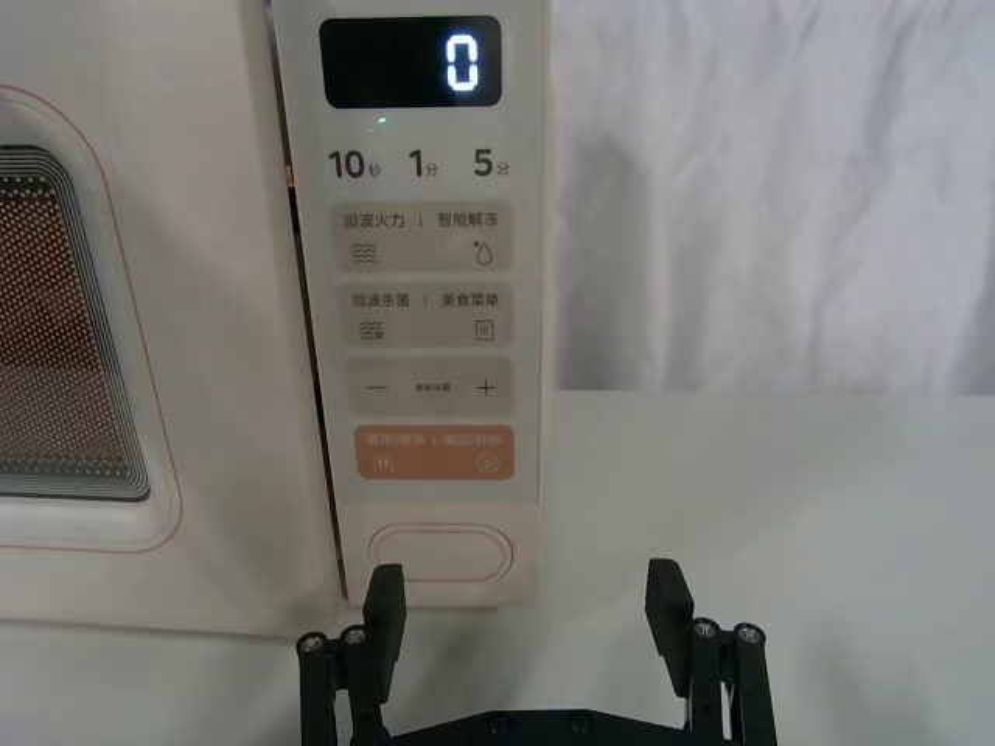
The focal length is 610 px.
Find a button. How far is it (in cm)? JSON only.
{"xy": [443, 552], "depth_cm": 24.5}
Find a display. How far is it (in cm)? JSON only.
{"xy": [384, 62], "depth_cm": 17.8}
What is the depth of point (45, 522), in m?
0.24
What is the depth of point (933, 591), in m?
0.28
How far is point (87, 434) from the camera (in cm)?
23.0
